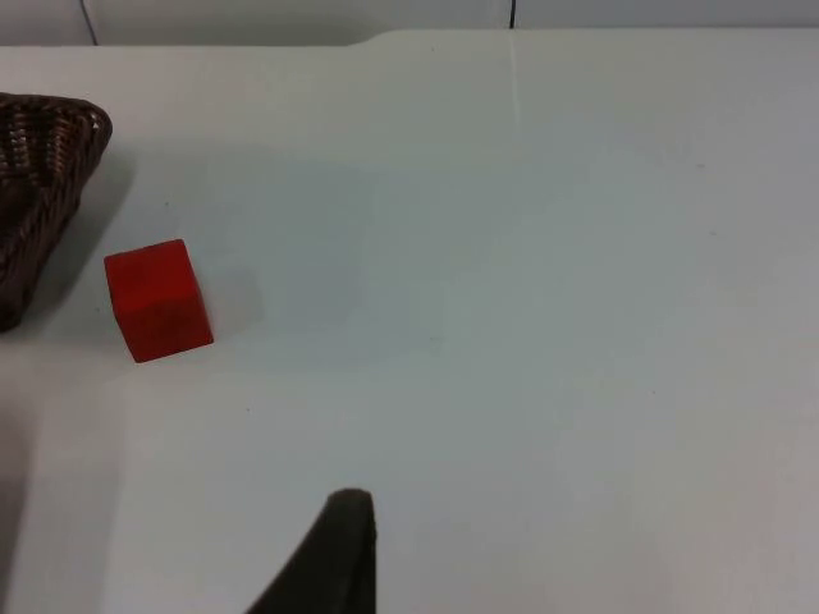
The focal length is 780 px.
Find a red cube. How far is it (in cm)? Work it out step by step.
Pixel: (159, 299)
Edge pixels: (142, 249), (171, 353)
Size in pixels = √((171 − 142)² + (353 − 249)²) = 108 px
Actual size ≈ 6.7 cm
Depth = focal length × actual size / size in pixels = 780 × 6.7 / 108 = 48.4 cm
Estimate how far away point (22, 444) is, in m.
0.451
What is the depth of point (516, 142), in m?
0.623
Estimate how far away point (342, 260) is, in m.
0.542
